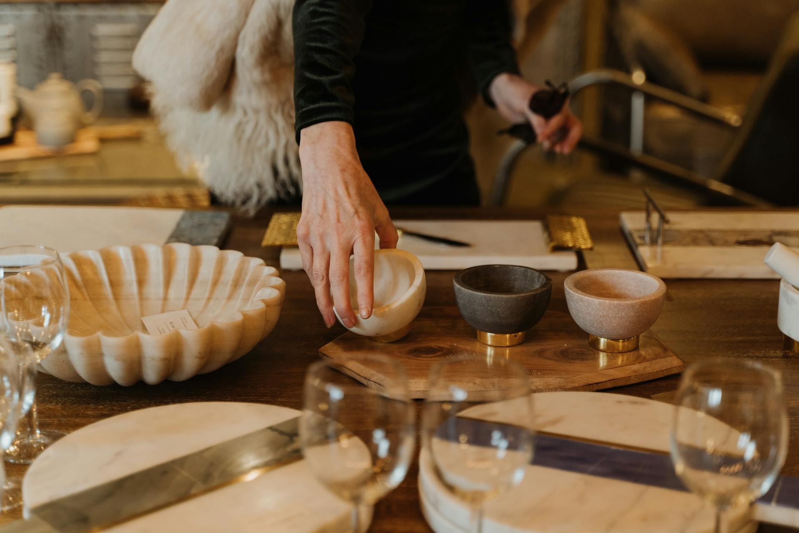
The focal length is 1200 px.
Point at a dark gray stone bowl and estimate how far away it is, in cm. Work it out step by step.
Position in the image: (502, 297)
Edge pixels: (455, 296), (549, 299)
Size in the image = √((549 - 455)² + (299 - 296)²) = 94 px
Physical size ≈ 9.5 cm
Depth = focal length · physical size / size in the image = 1200 · 9.5 / 94 = 121.3 cm
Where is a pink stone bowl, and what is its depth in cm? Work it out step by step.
Position in the image: (614, 301)
Edge pixels: (566, 299), (662, 304)
Size in the image = √((662 - 566)² + (304 - 299)²) = 96 px
Physical size ≈ 9.7 cm
Depth = focal length · physical size / size in the image = 1200 · 9.7 / 96 = 121.2 cm
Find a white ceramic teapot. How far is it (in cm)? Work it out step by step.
Position in the image: (60, 108)
Edge pixels: (31, 118), (102, 94)
Size in the image = √((102 - 31)² + (118 - 94)²) = 75 px
Physical size ≈ 16.1 cm
Depth = focal length · physical size / size in the image = 1200 · 16.1 / 75 = 257.6 cm
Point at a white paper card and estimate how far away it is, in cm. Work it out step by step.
Position in the image: (169, 322)
Edge pixels: (145, 325), (193, 320)
Size in the image = √((193 - 145)² + (325 - 320)²) = 48 px
Physical size ≈ 5.2 cm
Depth = focal length · physical size / size in the image = 1200 · 5.2 / 48 = 130.0 cm
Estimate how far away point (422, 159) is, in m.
1.822
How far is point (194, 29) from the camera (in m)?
1.573
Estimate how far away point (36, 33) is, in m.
3.332
